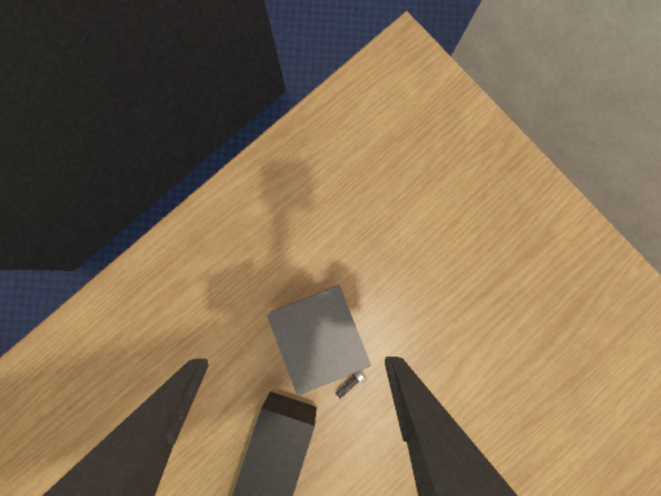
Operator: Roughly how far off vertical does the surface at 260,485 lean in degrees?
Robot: 90
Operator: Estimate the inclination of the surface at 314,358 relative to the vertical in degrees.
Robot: 90
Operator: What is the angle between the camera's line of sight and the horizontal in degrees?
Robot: 85
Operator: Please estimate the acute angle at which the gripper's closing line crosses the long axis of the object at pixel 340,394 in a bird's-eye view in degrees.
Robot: 41
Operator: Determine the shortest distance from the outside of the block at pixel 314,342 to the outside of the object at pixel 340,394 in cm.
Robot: 0.6
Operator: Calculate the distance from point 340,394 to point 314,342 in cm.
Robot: 6.6
